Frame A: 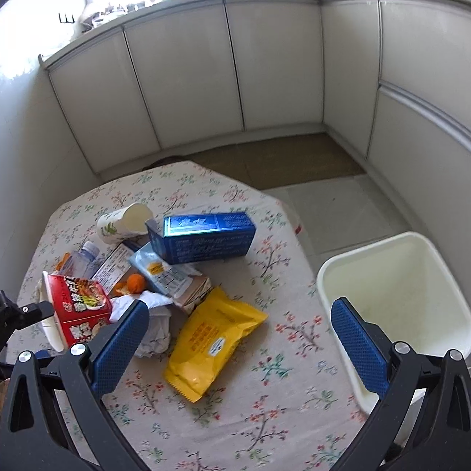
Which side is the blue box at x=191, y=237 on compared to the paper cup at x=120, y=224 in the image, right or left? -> Right
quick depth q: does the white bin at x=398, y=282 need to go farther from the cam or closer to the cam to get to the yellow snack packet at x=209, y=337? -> Closer
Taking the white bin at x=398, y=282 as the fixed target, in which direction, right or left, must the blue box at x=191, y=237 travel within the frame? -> Right
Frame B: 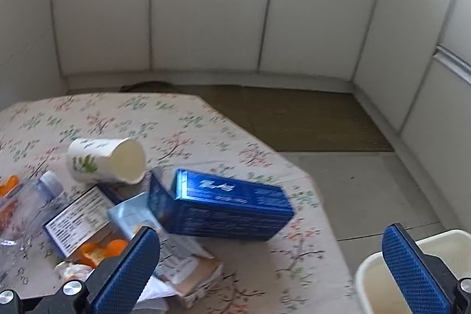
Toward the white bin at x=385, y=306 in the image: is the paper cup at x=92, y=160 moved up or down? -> Down
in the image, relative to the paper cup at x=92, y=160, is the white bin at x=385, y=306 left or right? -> Right
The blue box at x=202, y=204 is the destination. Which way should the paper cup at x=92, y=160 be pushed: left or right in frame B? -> Right
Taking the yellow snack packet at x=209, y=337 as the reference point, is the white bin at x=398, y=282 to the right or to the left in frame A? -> Right
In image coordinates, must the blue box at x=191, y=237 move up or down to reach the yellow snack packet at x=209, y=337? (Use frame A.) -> Down
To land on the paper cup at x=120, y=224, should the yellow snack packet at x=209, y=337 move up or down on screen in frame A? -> Up
